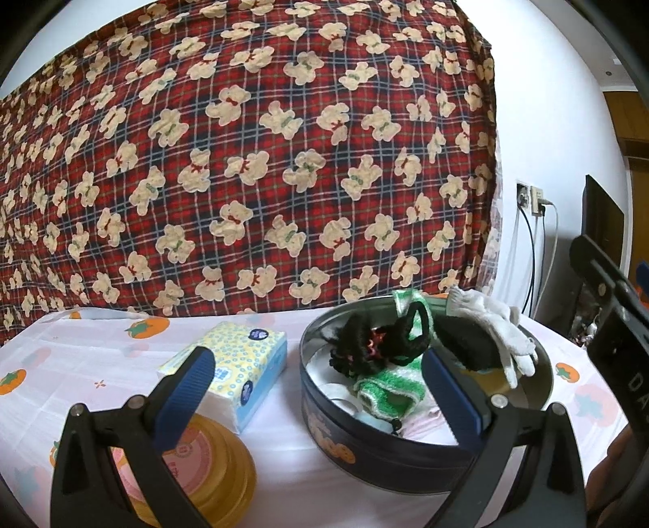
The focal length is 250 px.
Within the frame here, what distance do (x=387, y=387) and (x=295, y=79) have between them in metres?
0.476

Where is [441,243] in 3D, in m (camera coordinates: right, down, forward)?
(0.274, -0.077, 0.496)

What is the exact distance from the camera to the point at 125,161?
30.5cm

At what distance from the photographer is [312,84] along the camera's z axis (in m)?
0.346

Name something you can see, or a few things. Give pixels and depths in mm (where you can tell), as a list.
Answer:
- green-and-white striped knit (385, 389): 191 mm
- round dark tin (364, 442): 130 mm
- bear-print plaid cloth (243, 162): 363 mm
- white glove (495, 328): 186 mm
- black cloth (467, 345): 190 mm
- yellow round lid (202, 479)

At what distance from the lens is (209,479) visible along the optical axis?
0.097m

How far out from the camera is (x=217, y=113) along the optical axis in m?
0.323

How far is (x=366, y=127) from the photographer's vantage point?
38.1 centimetres

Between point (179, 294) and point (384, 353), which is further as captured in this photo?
point (179, 294)

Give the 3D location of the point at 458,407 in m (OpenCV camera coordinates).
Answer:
(0.049, 0.045, 0.068)

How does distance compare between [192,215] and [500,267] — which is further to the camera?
[500,267]

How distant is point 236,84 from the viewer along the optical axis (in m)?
0.309

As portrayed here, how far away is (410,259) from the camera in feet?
1.634

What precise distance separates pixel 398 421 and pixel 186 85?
55.2 centimetres

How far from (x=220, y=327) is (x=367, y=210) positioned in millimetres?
319

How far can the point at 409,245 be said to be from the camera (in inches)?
19.19

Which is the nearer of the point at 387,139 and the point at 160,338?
the point at 160,338

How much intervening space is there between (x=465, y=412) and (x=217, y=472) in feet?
0.440
